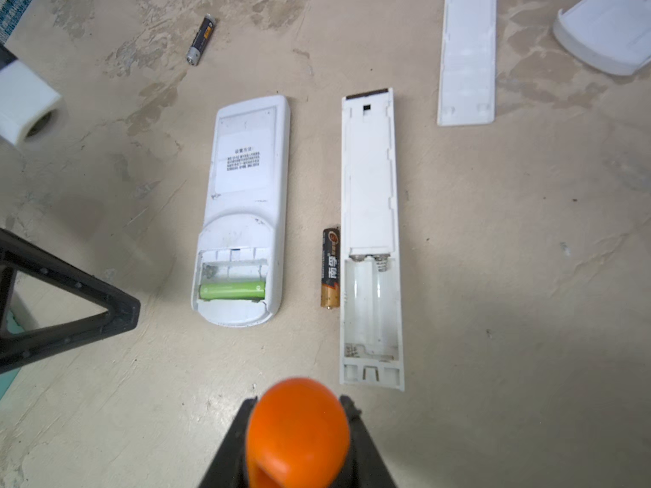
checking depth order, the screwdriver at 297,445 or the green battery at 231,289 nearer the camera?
The screwdriver.

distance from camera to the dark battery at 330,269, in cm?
16 centimetres.

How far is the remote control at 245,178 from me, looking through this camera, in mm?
190 millimetres.

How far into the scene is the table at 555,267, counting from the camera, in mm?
140 millimetres.

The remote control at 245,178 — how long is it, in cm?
15 centimetres.

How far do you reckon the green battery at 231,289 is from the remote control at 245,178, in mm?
68 millimetres.

